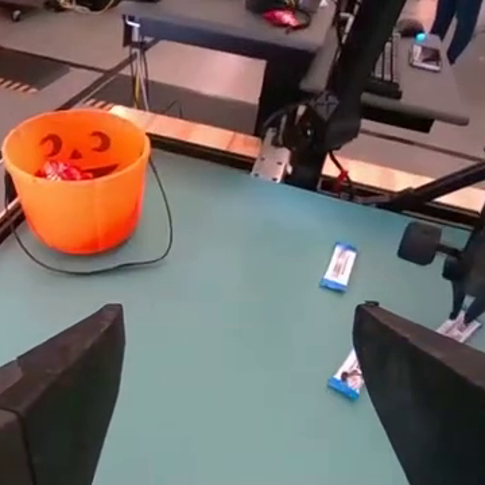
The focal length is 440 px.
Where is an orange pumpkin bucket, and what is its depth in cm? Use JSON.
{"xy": [82, 213], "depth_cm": 51.6}
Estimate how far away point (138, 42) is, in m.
1.067
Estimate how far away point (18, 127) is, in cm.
55.2
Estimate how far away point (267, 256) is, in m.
0.609
